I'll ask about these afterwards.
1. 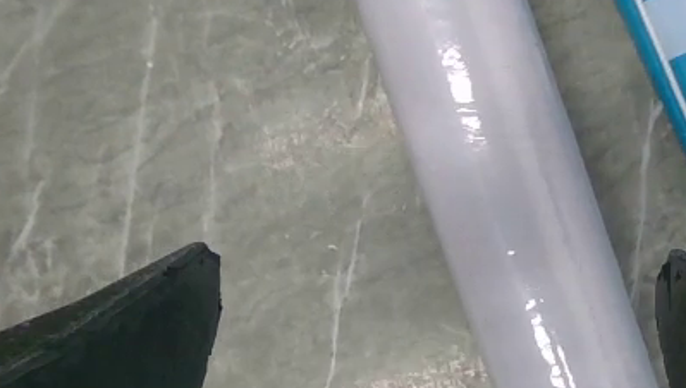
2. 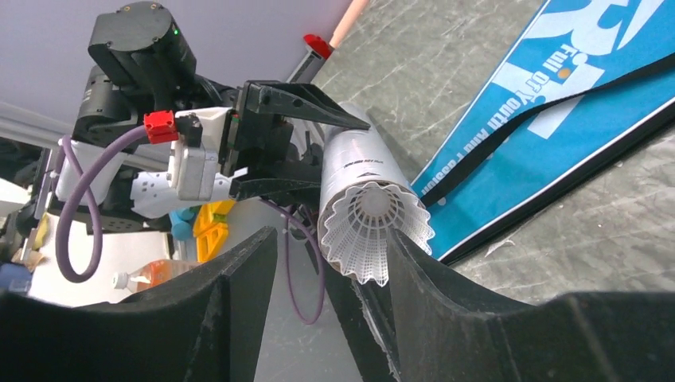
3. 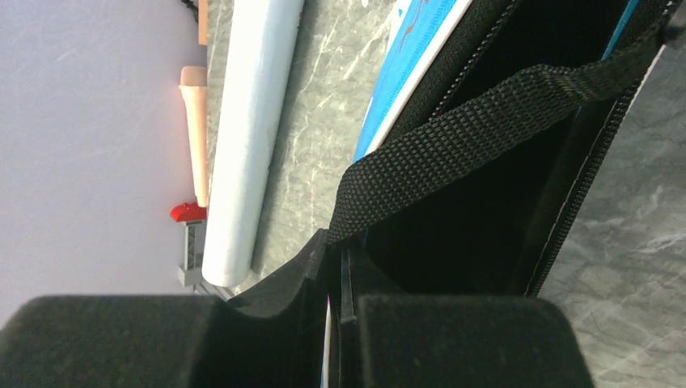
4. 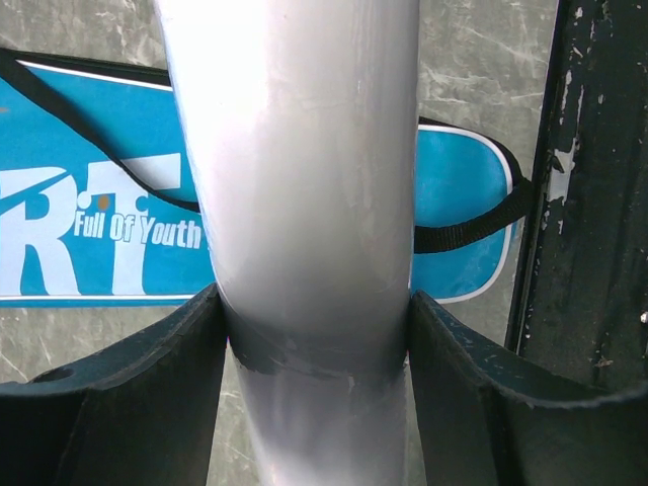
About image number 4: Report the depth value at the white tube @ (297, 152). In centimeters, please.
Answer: 9.4 cm
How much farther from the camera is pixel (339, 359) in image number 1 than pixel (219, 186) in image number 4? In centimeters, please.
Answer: 25.2 cm
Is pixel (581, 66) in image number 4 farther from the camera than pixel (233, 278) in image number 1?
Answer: Nope
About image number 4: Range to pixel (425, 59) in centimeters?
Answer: 27.3 cm
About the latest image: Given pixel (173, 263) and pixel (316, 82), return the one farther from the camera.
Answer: Pixel (173, 263)
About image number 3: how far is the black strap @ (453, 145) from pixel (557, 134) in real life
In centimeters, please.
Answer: 11.9 cm
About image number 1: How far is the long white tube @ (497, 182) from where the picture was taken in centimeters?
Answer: 28.2 cm
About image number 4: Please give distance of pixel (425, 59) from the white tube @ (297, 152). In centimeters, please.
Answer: 21.6 cm
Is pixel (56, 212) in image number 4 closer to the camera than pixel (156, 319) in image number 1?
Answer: Nope
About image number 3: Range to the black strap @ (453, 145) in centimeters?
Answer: 9.7 cm
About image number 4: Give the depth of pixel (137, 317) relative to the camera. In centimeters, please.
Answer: 33.1 cm
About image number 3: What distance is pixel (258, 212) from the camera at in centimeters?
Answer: 46.2 cm
